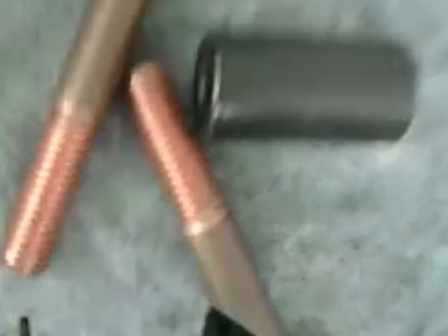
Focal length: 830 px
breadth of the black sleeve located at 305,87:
1.7 cm.
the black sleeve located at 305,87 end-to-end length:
3.7 cm.
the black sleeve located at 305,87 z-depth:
13.2 cm.
